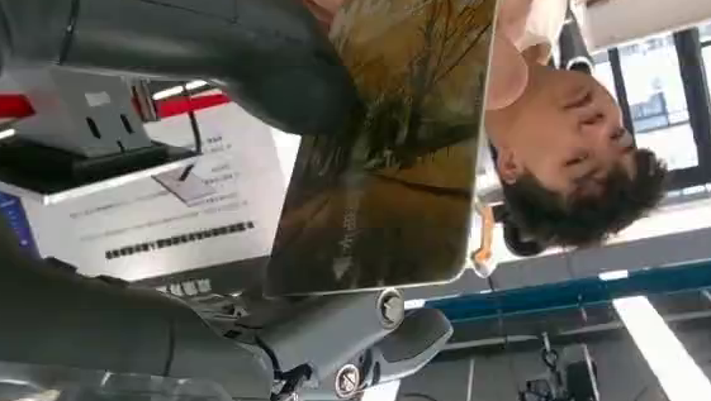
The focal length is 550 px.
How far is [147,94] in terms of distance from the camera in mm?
1518

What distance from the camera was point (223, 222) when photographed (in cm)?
507.9

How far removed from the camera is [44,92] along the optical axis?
1077mm

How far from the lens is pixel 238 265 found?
16.830 feet

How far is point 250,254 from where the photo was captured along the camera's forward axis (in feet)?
16.639

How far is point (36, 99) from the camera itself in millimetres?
1087

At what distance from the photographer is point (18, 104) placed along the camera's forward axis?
1.078 m

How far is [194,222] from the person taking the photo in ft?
16.793
